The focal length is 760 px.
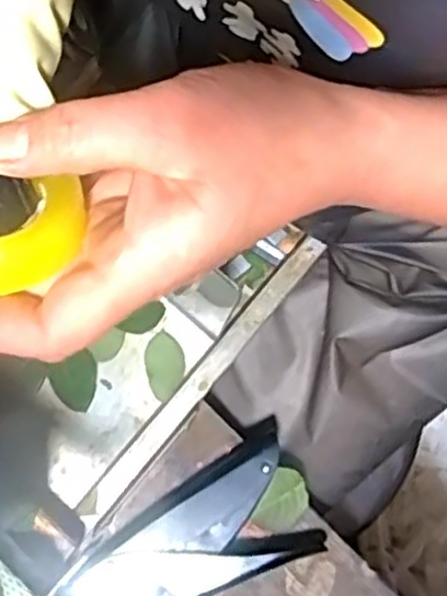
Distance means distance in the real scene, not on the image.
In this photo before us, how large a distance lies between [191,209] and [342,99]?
0.208 ft

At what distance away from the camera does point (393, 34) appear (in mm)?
241

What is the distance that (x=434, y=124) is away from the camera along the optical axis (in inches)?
10.10

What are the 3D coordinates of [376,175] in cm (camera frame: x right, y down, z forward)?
(5.1, -4.2, 25.8)

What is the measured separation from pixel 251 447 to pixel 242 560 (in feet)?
0.214

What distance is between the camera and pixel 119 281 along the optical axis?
23.1 centimetres

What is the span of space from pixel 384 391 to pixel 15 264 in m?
0.323

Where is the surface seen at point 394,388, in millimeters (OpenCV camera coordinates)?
(110, 56, 514)

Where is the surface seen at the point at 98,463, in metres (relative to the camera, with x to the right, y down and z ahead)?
(-0.078, 0.100, 0.476)

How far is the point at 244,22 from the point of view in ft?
0.908

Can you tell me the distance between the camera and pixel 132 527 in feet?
1.583

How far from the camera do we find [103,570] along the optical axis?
470 millimetres

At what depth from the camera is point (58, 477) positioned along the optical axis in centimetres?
47.5

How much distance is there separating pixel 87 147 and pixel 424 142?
11.5 cm

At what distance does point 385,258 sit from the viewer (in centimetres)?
49.6

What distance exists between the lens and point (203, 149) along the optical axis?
222 millimetres
